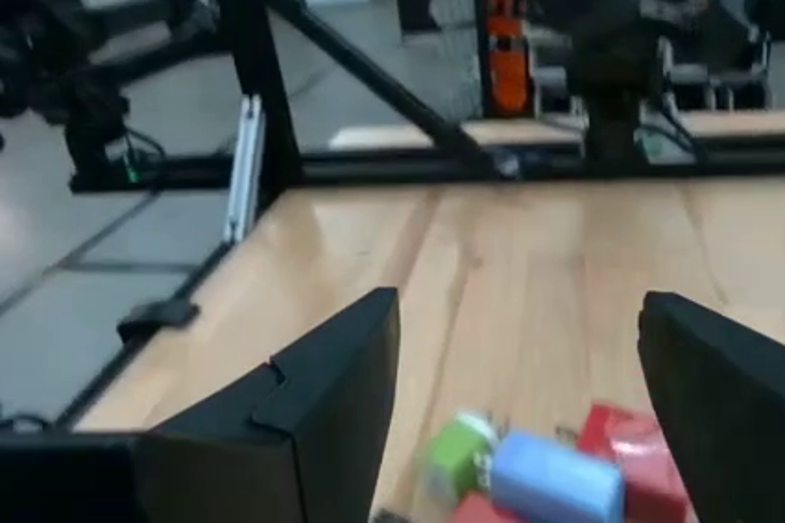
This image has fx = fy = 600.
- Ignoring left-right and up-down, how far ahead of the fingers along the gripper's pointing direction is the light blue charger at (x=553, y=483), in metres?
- 0.105 m
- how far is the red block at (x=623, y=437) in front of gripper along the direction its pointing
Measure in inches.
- 5.6 in
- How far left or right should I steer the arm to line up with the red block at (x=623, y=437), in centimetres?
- Right 7.1 cm
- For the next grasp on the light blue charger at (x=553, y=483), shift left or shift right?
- Right
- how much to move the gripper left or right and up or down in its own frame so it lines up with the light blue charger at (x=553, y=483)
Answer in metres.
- Right 0.030 m, down 0.147 m
